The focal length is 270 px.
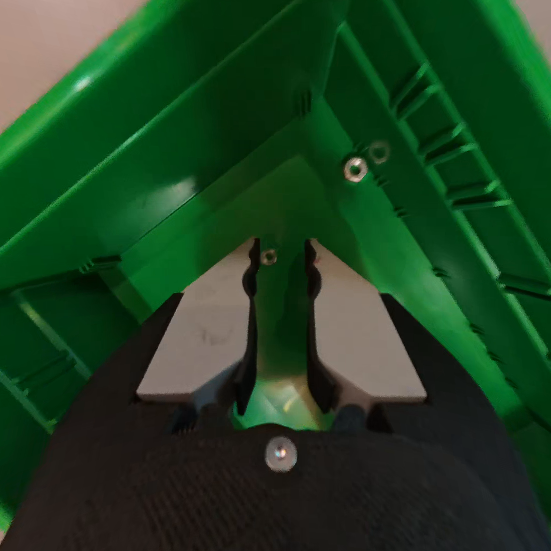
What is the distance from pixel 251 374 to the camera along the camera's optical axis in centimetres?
7.7

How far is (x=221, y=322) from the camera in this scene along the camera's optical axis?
0.084 meters

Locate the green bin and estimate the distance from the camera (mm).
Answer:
(206, 89), 97 mm

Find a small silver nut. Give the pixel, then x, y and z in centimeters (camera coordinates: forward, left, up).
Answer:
(268, 257), at (17.7, 0.4, 1.2)

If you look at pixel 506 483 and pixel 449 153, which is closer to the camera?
pixel 506 483

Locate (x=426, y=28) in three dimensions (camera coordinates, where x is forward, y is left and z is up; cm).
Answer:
(7.8, -4.6, 7.5)

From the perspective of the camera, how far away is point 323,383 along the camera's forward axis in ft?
0.241

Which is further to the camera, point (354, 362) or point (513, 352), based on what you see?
point (513, 352)

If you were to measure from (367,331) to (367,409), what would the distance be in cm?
2.3

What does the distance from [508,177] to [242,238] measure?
13.3cm

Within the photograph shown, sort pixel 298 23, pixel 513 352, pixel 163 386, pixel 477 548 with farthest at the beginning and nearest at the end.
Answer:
pixel 513 352, pixel 298 23, pixel 163 386, pixel 477 548

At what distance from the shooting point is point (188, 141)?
0.118 metres

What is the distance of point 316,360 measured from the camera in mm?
73

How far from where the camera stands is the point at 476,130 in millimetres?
85

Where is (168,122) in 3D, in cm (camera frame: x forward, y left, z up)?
(10.0, 3.9, 5.7)

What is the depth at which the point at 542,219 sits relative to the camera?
85mm

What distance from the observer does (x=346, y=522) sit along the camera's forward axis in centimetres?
4.3

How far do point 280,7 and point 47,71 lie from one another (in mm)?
169

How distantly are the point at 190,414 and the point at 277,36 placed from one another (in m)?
0.123
